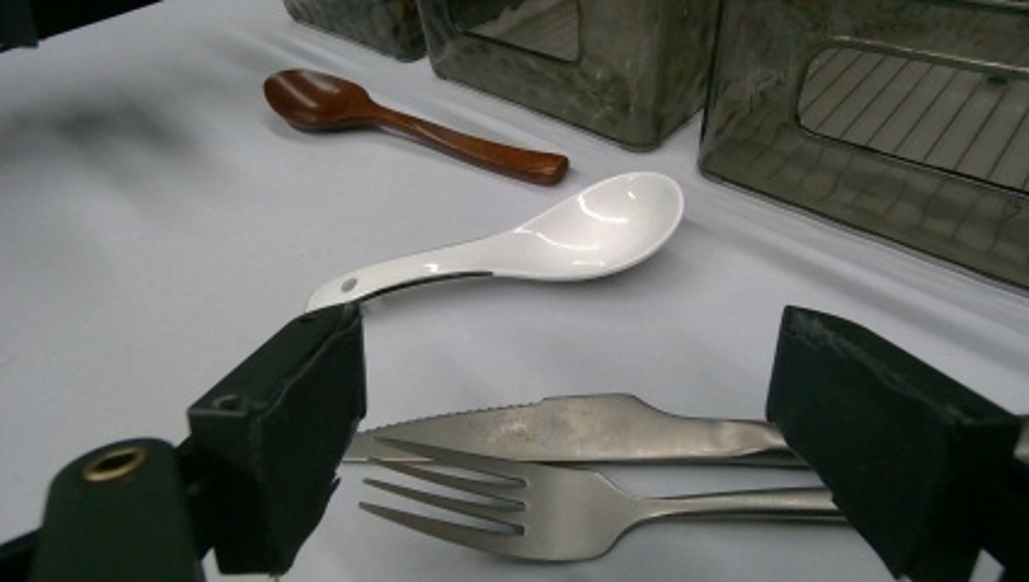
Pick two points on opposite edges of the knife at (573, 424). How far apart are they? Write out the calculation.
True size ~ 1.9 cm
Edge pixels: (573, 460), (574, 395)
Size in the image = sqrt((574 - 573)**2 + (460 - 395)**2) = 65 px
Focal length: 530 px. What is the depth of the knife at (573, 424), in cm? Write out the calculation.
Distance = focal length * true size / size in the image = 530 * 1.9 / 65 = 15.5 cm
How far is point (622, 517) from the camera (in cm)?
12.6
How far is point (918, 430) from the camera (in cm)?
6.4
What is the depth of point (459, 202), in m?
0.220
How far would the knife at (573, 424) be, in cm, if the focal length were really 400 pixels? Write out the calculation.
Distance = focal length * true size / size in the image = 400 * 1.9 / 65 = 11.7 cm
